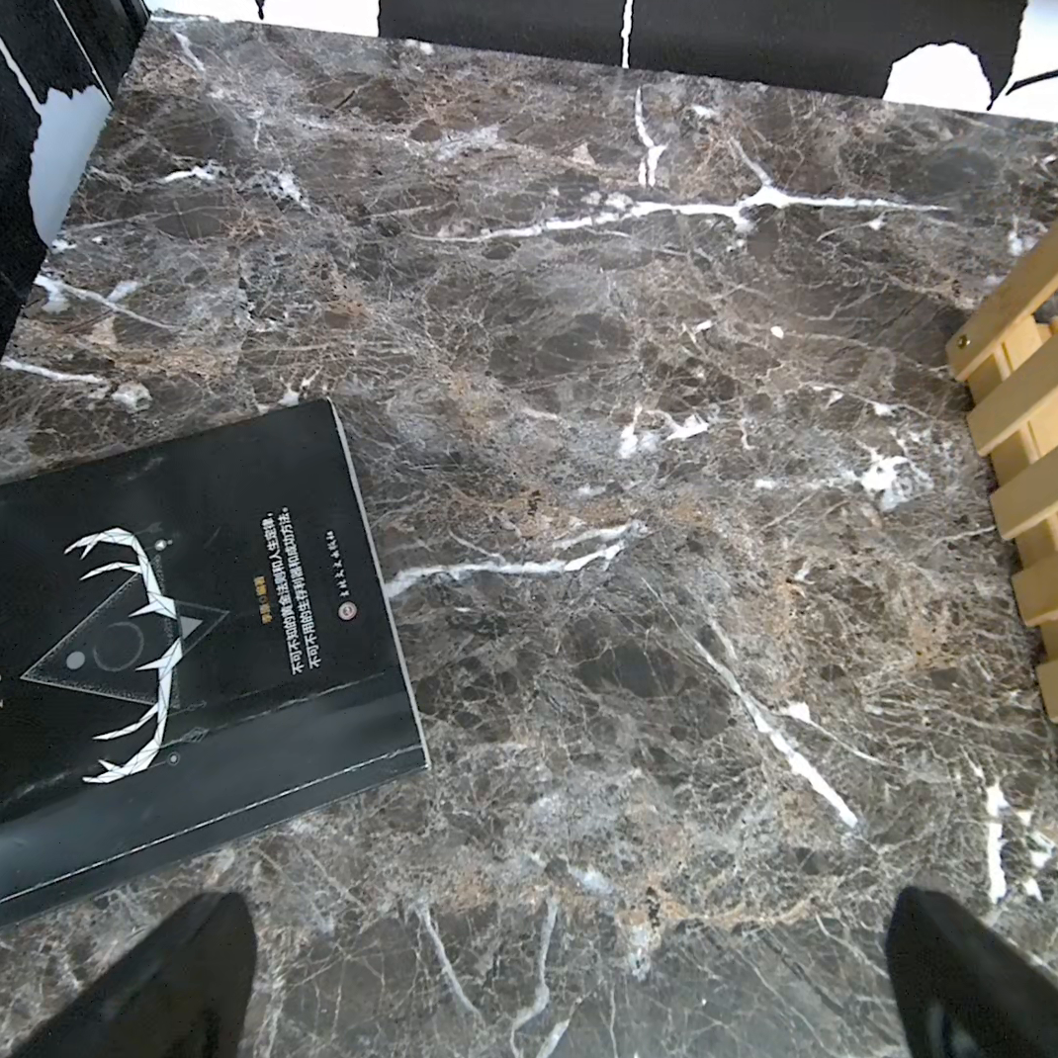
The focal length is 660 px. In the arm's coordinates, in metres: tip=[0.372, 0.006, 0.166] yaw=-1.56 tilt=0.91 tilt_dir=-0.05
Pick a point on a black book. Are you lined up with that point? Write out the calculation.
Black book: pixel (65, 674)
Going straight down, the gripper lands at: (530, 891)
Offset right in the image ~ -0.165 m
Offset up in the image ~ 0.064 m
Image right, in the arm's axes = (cos(yaw), sin(yaw)) = (cos(-1.56), sin(-1.56)) = (0.011, -1.000)
Image up, in the arm's axes = (-sin(yaw), cos(yaw)) = (1.000, 0.011)
Move = offset right * image right + offset up * image up = -0.165 * (0.011, -1.000) + 0.064 * (1.000, 0.011) = (0.062, 0.166) m
Target = tip + move = (0.372, 0.006) + (0.062, 0.166) = (0.434, 0.172) m
Length of the move = sqrt(0.062**2 + 0.166**2) = 0.177 m
Lined up (within 0.02 m)? 0.177 >= 0.02, so no
